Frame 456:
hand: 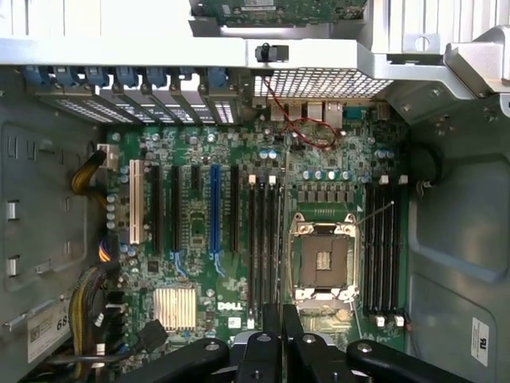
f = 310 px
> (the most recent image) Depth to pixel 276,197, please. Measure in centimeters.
33.4 cm
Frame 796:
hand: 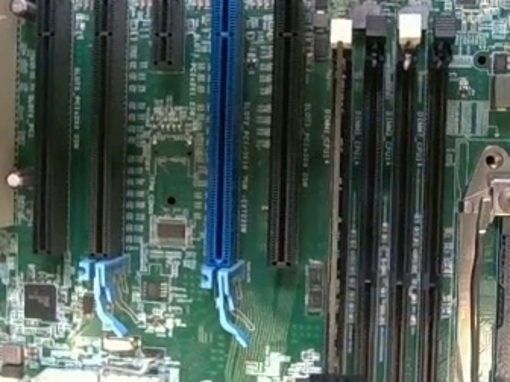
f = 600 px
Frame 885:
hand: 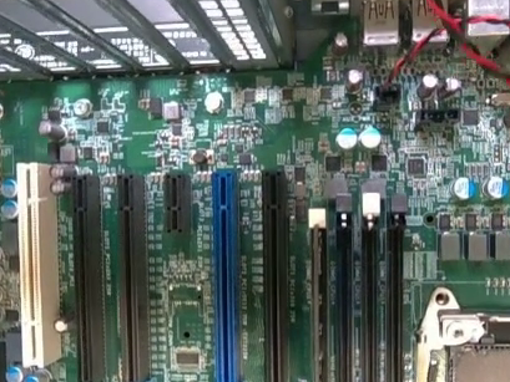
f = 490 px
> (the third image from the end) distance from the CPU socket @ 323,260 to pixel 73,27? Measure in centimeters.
37.6 cm
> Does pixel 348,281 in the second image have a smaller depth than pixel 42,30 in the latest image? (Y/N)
N
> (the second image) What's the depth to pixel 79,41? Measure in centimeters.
21.2 cm
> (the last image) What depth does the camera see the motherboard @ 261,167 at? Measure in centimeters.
20.9 cm
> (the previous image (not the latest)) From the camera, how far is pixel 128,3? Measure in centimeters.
20.8 cm
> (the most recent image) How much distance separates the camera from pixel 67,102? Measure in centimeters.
22.3 cm
